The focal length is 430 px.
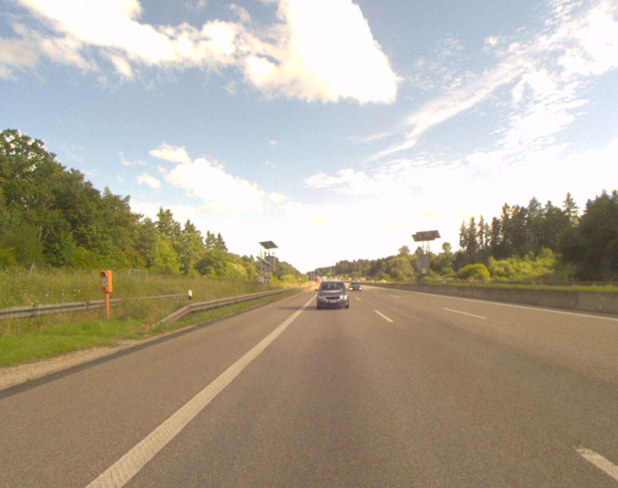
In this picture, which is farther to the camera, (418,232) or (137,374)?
(418,232)

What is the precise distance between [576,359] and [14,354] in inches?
459

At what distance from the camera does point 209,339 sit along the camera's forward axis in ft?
42.3

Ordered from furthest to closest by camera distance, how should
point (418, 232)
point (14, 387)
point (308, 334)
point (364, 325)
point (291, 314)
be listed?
point (418, 232) > point (291, 314) > point (364, 325) > point (308, 334) > point (14, 387)

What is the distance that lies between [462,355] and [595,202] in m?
51.1

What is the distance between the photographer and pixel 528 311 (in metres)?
18.5

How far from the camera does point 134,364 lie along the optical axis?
29.7ft

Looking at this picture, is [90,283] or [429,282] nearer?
[90,283]

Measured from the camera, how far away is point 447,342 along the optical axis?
10841mm

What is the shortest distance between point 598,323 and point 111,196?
8229 centimetres

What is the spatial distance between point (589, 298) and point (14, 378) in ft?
63.9

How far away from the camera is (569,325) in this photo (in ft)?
43.3

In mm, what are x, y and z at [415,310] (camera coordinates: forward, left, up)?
(21576, -5457, -3434)

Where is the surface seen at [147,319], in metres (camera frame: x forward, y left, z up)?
(16.87, 6.24, -2.99)

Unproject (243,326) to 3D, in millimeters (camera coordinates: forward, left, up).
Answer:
(16511, 2490, -3222)

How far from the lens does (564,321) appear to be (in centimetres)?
1448

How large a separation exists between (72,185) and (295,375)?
77.0 meters

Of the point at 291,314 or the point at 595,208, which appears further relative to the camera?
the point at 595,208

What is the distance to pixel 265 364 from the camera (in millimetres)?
8592

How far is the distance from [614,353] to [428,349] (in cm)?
376

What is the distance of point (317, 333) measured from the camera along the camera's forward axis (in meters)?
13.7

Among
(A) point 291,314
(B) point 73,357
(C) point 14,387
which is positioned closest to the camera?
(C) point 14,387

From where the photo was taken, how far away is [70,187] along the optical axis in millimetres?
68636
